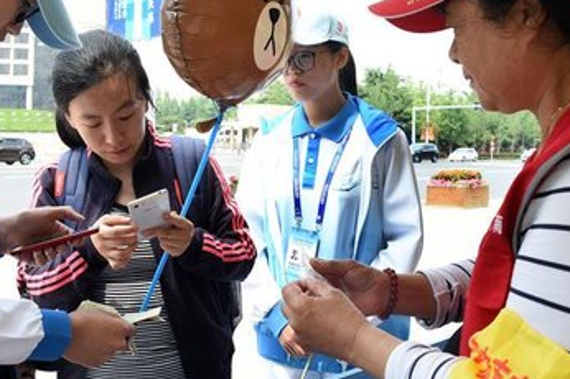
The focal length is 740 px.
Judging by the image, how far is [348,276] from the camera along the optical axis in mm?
1221

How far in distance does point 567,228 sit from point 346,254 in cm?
124

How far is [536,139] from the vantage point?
90 centimetres

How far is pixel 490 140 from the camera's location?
6.95m

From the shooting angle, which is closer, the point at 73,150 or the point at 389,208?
the point at 73,150

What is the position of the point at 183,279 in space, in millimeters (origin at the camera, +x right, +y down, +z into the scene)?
(-207, 183, 1533)

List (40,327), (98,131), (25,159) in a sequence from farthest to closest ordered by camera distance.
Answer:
(25,159), (98,131), (40,327)

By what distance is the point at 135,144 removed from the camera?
155cm

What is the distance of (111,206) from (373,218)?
0.69 meters

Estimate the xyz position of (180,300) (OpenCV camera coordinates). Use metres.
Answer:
(-0.21, 0.22, 1.51)

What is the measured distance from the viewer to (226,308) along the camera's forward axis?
1.64 m

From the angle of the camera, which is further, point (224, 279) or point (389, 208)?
point (389, 208)

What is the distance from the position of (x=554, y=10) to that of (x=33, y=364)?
3.34 feet

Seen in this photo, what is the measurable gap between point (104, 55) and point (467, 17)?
0.85 metres

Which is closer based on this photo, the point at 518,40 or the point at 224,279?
the point at 518,40

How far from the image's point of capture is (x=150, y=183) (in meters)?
1.57

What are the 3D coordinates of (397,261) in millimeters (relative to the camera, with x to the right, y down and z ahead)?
(284, 180, 1872)

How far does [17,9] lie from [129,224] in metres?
0.44

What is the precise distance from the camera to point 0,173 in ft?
7.62

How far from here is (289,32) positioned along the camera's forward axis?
1.33 metres

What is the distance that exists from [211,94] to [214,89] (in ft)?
0.08

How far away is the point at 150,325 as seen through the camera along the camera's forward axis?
1507 mm

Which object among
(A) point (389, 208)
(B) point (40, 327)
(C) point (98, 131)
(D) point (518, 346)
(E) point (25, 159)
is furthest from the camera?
(E) point (25, 159)
